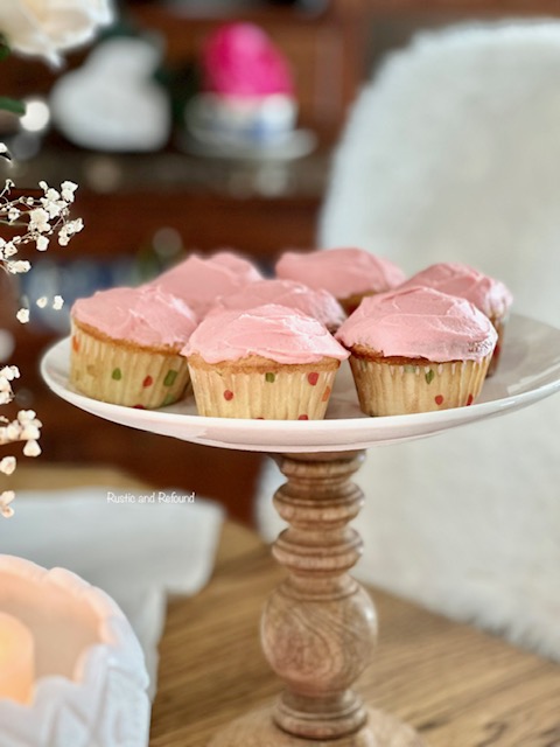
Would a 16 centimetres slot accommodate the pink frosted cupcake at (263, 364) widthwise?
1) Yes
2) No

1

